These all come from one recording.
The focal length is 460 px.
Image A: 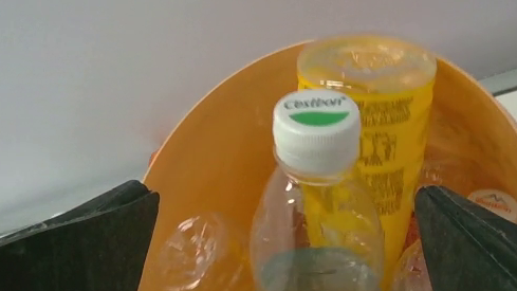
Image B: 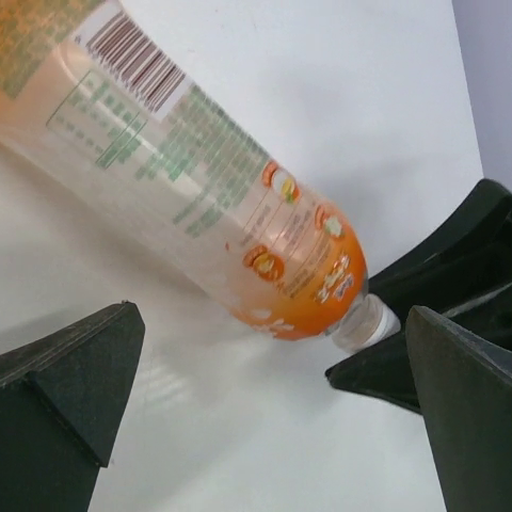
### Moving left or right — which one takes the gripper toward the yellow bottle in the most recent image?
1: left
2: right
1

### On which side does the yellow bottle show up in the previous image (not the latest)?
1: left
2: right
2

